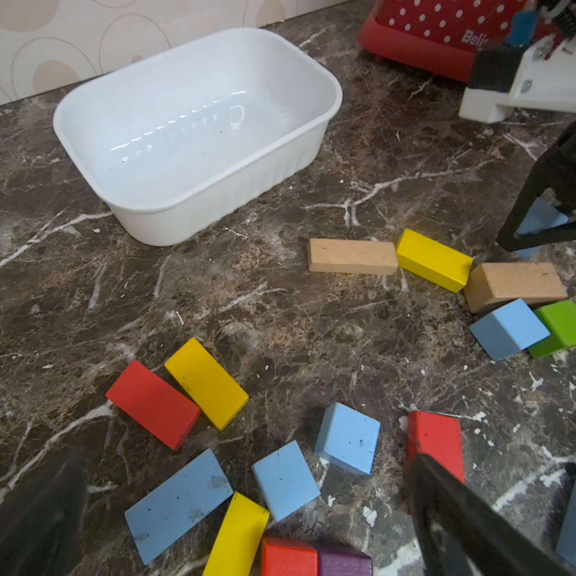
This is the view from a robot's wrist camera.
If this photo were cropped to just its left half, would most of the yellow bar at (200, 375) survive the crop? -> Yes
Suppose a robot drags the yellow bar a little to the left. Relative to the image, is that away from the centre or toward the centre? -> Away from the centre
